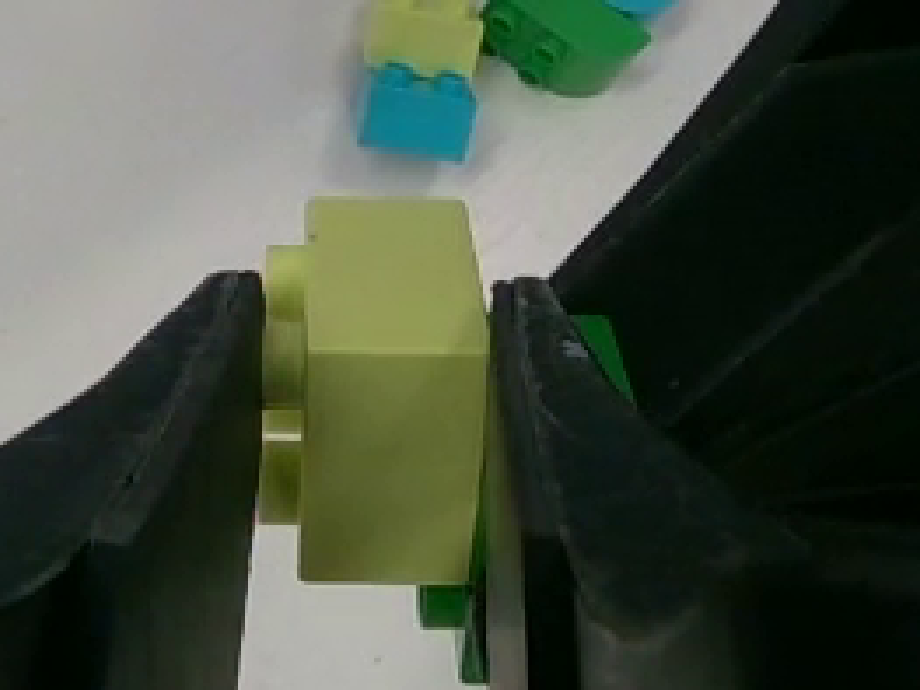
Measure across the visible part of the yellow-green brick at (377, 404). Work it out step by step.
Real span ≈ 4.3 cm
Endpoints: (377, 201), (377, 583)
Span in the image = 583 - 201 = 382 px
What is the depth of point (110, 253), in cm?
38.5
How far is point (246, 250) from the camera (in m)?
0.39
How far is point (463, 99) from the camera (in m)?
0.39
